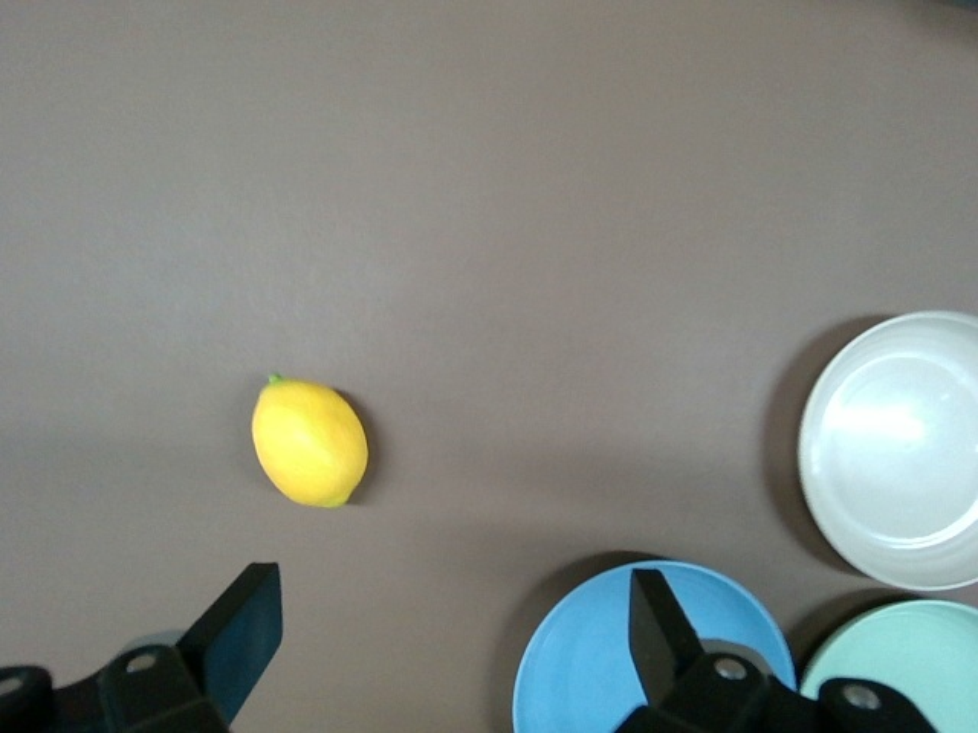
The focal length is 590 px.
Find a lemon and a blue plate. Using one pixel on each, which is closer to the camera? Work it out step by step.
Lemon: at (307, 431), depth ~ 32.7 cm
Blue plate: at (575, 678), depth ~ 41.7 cm
Depths: 32.7 < 41.7
Closer to the camera: lemon
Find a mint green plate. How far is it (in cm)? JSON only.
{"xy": [914, 648], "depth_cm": 43.2}
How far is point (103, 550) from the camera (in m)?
0.401
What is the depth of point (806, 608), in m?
0.437
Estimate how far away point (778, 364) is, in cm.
43.6
